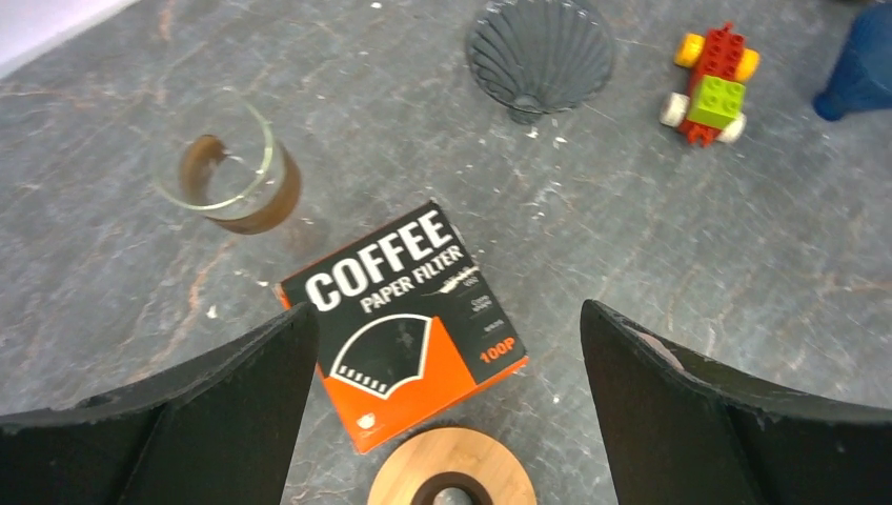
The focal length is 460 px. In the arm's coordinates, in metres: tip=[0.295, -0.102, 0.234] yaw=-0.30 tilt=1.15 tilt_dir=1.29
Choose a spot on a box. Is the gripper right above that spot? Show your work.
Box: at (419, 342)
Going straight down, the gripper lands at: (461, 346)
Error right in the image ≈ -0.029 m
Error up in the image ≈ 0.003 m
Image right, in the arm's axes = (cos(yaw), sin(yaw)) = (cos(-0.30), sin(-0.30)) = (0.955, -0.296)
Image up, in the arm's axes = (-sin(yaw), cos(yaw)) = (0.296, 0.955)
Move = error right × image right + error up × image up = -0.029 × (0.955, -0.296) + 0.003 × (0.296, 0.955) = (-0.027, 0.011) m
Target = tip + move = (0.295, -0.102) + (-0.027, 0.011) = (0.268, -0.091) m
Length of the move = √((-0.027)² + 0.011²) = 0.029 m
Lined up (within 0.02 m)? 0.029 ≥ 0.02, so no
